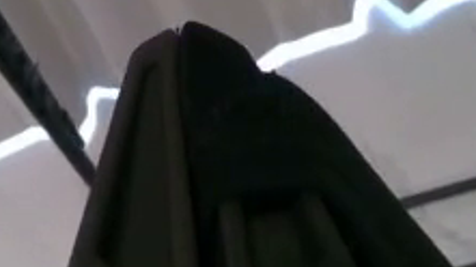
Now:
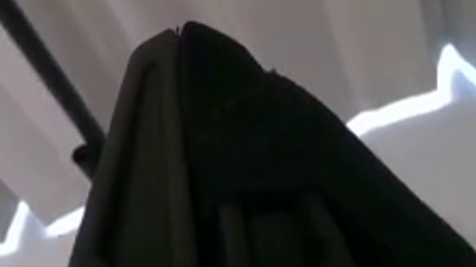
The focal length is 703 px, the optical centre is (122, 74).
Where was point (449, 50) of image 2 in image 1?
out of view
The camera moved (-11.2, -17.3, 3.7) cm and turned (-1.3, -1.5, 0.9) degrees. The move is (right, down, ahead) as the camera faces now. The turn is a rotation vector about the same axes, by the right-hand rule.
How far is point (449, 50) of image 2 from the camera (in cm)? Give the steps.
Same point in image 1: out of view, so can't triangulate
Depth ~ 134.5 cm
